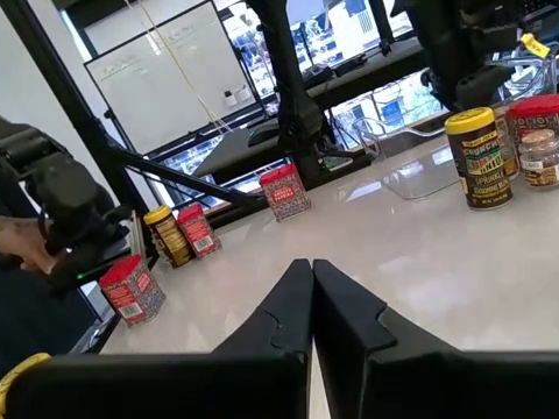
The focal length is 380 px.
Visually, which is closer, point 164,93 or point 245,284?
point 245,284

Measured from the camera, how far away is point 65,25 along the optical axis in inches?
126.54

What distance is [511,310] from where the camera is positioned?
0.297 metres

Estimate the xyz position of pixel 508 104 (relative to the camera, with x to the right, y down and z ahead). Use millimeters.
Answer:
(302, -139, 495)

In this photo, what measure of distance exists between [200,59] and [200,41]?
15.1 centimetres

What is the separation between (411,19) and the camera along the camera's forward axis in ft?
1.652

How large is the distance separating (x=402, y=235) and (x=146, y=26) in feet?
11.340

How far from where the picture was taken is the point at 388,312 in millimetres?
72

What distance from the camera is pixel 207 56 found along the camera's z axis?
3255 mm

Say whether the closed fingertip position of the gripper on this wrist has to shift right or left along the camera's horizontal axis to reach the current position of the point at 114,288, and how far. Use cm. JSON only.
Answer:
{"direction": "left", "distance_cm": 23.7}

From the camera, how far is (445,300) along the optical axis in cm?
33.5

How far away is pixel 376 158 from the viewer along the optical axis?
75.0 cm

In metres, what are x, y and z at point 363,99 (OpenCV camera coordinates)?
(0.235, -0.306, 1.051)

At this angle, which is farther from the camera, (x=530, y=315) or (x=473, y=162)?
(x=473, y=162)

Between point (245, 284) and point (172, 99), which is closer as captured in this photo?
point (245, 284)

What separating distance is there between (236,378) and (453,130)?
437mm

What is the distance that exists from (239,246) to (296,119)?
0.830ft

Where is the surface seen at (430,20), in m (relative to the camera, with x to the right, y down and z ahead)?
(0.195, -0.245, 0.486)

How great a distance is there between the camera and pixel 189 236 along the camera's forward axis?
2.149ft

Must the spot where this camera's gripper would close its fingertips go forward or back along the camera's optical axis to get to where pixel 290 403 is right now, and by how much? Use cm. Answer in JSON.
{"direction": "back", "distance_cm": 7.3}

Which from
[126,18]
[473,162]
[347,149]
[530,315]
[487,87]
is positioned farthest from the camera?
[126,18]

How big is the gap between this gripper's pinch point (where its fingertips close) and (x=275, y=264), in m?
0.428

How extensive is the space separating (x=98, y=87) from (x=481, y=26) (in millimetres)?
3512

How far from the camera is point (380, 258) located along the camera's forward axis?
1.439ft

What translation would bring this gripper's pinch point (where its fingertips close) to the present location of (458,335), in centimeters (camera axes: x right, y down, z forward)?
(13.1, 8.1, 18.7)

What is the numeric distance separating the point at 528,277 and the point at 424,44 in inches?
13.46

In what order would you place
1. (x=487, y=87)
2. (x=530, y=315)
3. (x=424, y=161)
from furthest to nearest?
(x=424, y=161)
(x=487, y=87)
(x=530, y=315)
